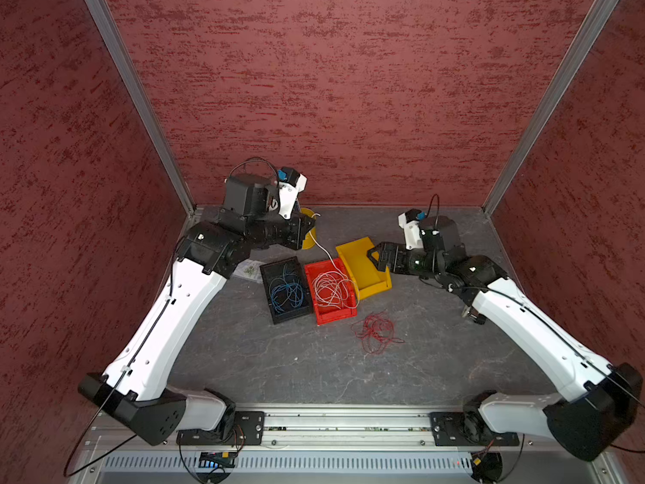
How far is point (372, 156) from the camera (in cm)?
109.3
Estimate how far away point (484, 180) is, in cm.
117.8
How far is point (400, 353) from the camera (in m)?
0.876
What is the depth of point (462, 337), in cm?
90.7
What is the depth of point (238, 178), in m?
0.485
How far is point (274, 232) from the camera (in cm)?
55.2
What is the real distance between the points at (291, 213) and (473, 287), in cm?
33.9
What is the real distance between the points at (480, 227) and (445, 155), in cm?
32.0
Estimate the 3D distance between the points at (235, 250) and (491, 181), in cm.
107.8
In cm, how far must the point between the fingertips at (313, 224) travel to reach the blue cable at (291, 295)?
35.2
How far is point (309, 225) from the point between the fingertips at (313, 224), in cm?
1.4
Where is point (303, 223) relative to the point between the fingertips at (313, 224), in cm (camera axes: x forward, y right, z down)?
-10.1, -1.4, 0.3
